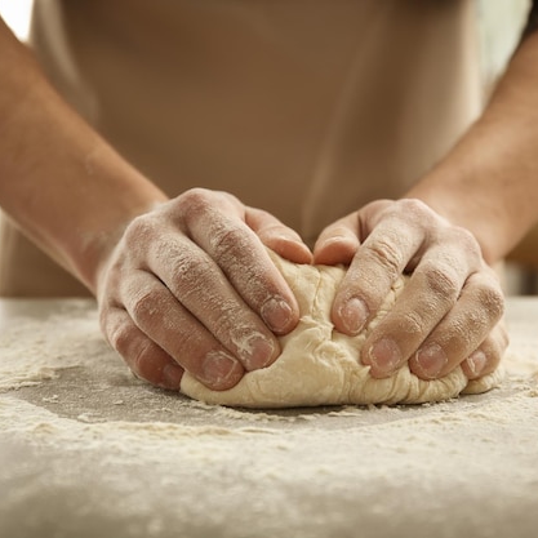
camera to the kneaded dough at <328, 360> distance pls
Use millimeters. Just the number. 778
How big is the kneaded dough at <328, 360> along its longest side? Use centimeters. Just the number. 18.5
